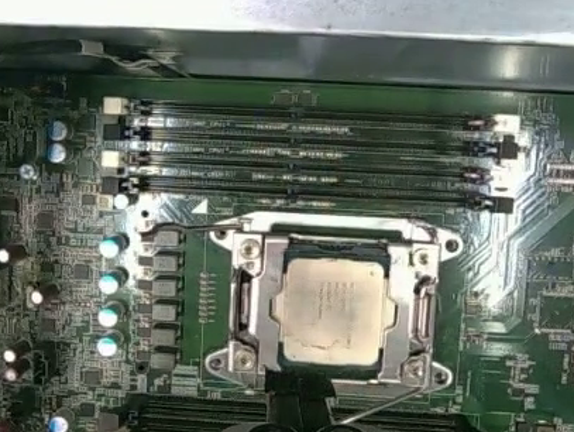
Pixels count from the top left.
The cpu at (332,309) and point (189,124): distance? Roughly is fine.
9 cm
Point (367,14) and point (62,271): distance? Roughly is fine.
20 cm
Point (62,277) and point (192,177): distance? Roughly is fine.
7 cm
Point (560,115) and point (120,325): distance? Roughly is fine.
20 cm
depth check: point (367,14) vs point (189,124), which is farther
point (189,124)
